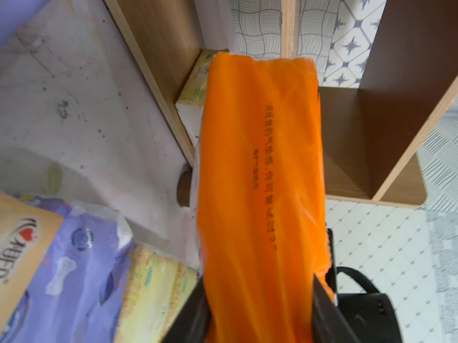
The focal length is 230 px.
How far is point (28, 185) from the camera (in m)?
0.165
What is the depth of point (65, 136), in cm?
18.8
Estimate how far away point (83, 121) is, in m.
0.204
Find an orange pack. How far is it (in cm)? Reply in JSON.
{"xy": [260, 201], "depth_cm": 8.6}
